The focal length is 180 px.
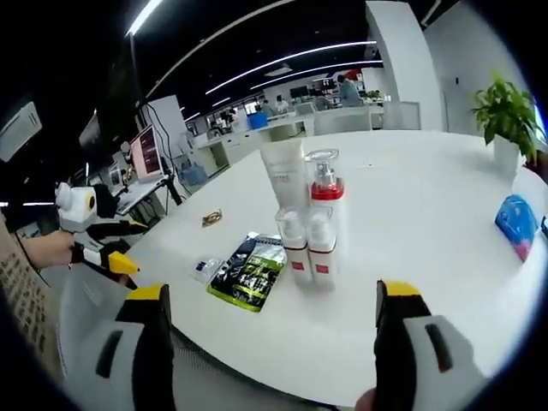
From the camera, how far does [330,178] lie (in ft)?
0.63

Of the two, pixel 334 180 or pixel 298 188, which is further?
pixel 298 188

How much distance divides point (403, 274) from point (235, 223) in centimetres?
37.3

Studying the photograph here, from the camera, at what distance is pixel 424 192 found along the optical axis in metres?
0.31

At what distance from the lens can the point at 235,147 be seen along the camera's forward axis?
2931 mm

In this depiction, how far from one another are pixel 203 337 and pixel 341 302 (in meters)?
0.20

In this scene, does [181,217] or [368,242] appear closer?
[368,242]

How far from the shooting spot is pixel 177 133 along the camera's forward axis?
11.998ft

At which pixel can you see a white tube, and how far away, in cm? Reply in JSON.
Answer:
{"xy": [282, 175], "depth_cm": 22.0}

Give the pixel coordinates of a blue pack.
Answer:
[515,223]

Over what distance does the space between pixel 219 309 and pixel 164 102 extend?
502.3 centimetres

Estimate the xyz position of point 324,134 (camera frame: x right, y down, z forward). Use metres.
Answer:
(0.361, -0.498, 1.163)

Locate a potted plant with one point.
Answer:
[505, 116]

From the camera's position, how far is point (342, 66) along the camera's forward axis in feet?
12.78

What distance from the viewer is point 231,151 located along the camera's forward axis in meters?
3.03

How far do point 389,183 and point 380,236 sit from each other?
19.8cm

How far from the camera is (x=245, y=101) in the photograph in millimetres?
5071

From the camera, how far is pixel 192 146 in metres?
3.46

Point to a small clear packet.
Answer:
(204,269)

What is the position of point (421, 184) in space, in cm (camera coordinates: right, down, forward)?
(37.4, -5.1, 33.6)

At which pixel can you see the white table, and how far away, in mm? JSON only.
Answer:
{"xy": [411, 214], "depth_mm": 275}

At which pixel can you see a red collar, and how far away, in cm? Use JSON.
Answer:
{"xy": [324, 193], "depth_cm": 19.4}

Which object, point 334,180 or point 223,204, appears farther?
point 223,204
